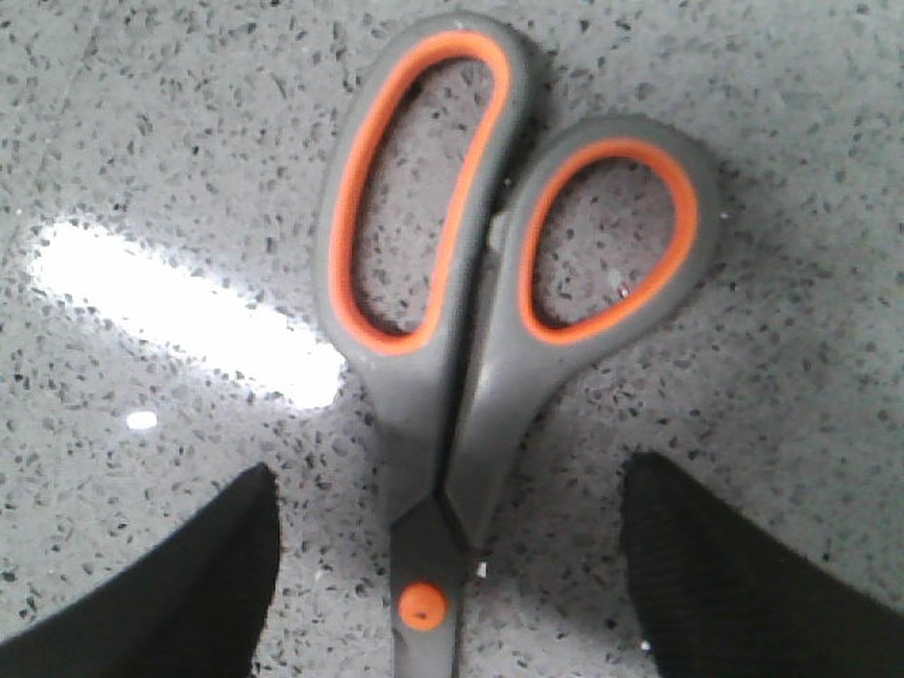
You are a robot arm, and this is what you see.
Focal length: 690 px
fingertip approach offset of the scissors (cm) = 3.1
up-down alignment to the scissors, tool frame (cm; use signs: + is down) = -0.9
